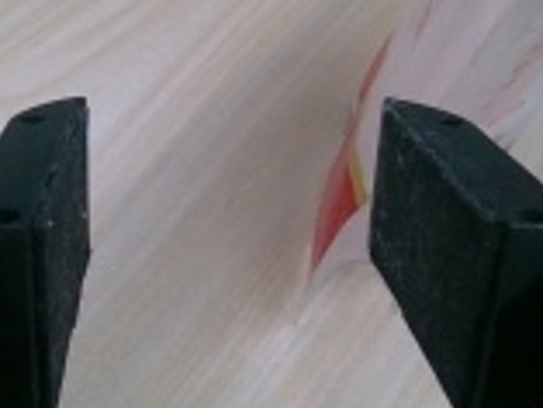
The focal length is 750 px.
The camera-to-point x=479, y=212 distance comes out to 8.5cm.
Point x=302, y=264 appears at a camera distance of 23.2cm.
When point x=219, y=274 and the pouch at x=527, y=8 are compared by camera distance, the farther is point x=219, y=274.
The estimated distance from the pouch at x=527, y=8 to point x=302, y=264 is 10.3cm.
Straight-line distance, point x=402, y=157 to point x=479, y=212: 2.3cm.
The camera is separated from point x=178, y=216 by 23.0cm.
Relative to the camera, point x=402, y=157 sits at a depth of 10.6cm.
